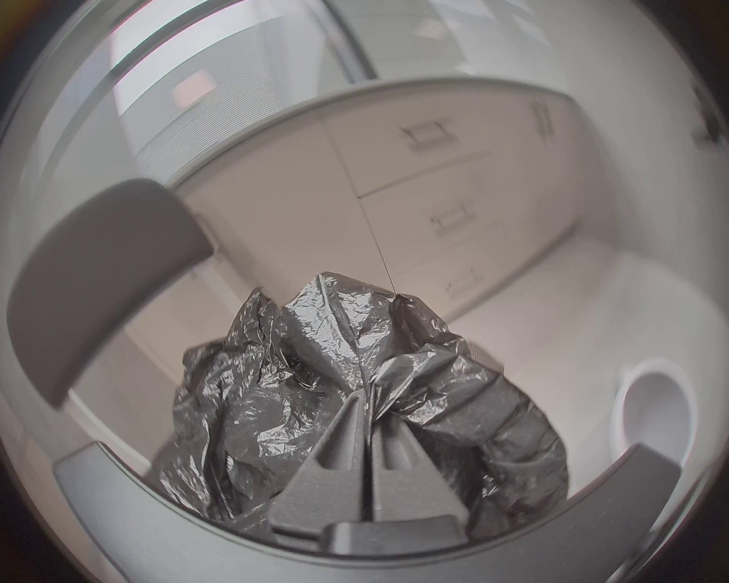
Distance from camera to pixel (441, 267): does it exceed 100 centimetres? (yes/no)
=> No.
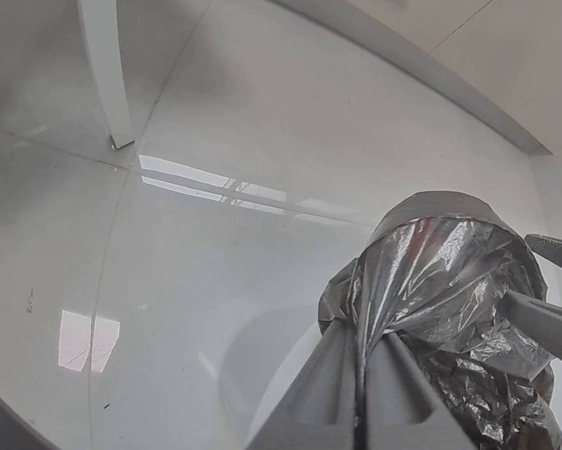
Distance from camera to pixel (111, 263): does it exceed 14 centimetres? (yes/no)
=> Yes.
